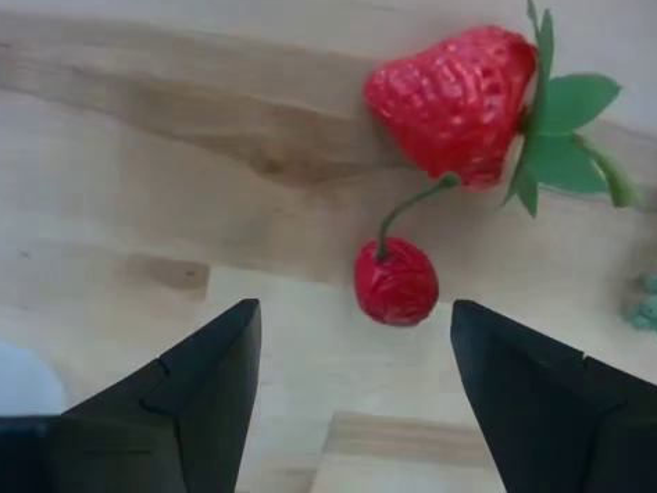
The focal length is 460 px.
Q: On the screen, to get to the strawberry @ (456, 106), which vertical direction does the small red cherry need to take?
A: up
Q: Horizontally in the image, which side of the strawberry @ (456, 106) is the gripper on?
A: left
